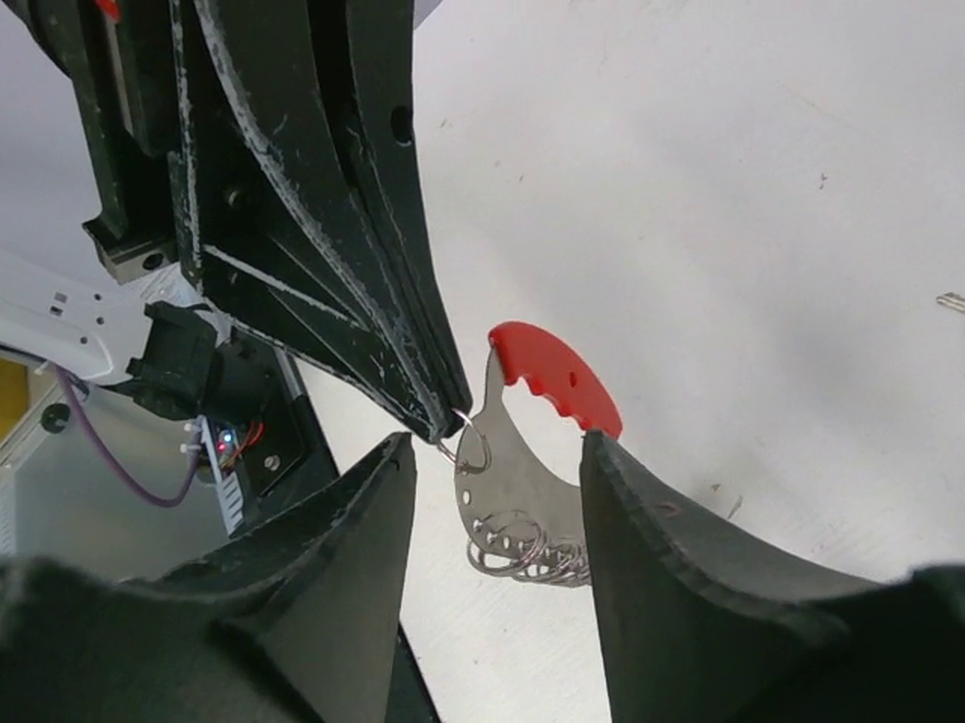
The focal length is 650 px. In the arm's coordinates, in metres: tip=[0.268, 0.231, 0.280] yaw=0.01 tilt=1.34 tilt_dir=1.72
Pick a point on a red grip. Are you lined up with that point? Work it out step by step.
Red grip: at (540, 360)
Where the gripper would land, going straight down: (751, 568)
Error right in the picture ≈ -0.017 m
Error up in the picture ≈ 0.047 m
Picture right, in the arm's axes = (cos(yaw), sin(yaw)) = (cos(0.01), sin(0.01)) = (1.000, 0.010)
Picture up, in the arm's axes = (-sin(yaw), cos(yaw)) = (-0.010, 1.000)
Move = error right × picture right + error up × picture up = -0.017 × (1.000, 0.010) + 0.047 × (-0.010, 1.000) = (-0.017, 0.047) m
Goal = tip + move = (0.268, 0.231) + (-0.017, 0.047) = (0.251, 0.278) m
Distance to move = √((-0.017)² + 0.047²) = 0.050 m
Lined up (within 0.02 m)? 0.050 ≥ 0.02, so no
